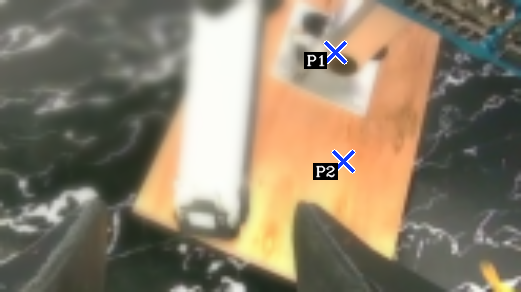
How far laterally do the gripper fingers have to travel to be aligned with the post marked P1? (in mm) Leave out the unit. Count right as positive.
113
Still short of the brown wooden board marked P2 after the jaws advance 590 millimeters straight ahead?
No
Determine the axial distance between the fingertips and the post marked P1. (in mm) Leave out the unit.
315
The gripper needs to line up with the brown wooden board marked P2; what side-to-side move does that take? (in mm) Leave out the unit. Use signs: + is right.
127
